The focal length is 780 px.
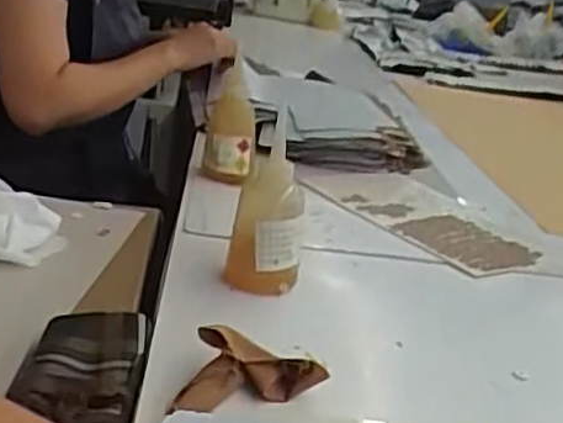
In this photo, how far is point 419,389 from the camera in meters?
0.587

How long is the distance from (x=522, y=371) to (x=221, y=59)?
0.641 m

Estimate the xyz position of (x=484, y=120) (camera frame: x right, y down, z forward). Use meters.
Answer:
(0.419, -0.188, 1.625)

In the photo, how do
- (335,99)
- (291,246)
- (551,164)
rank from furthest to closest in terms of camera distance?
(551,164), (335,99), (291,246)

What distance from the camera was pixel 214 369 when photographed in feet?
1.728

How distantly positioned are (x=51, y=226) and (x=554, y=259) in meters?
0.508

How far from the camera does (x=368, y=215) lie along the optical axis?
35.16 inches

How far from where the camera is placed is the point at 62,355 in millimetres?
540

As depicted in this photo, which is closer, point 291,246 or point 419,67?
point 291,246

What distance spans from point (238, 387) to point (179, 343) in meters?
0.076

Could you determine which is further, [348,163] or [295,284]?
[348,163]

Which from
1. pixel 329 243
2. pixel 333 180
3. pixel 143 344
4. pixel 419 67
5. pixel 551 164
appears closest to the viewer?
pixel 143 344

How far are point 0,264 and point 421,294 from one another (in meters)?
0.382

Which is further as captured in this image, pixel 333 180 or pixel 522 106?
pixel 522 106

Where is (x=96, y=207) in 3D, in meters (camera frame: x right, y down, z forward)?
(-0.202, -0.004, 0.854)

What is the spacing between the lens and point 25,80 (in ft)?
3.345

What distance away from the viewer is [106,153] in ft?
3.954

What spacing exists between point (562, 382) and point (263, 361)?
0.248m

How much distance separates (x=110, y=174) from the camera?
1.263 meters

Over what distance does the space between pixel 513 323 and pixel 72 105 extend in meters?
0.664

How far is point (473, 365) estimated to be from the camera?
2.049 ft

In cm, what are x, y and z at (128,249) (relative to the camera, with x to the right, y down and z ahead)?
(-15.0, 3.8, 76.9)

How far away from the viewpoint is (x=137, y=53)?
106.1cm
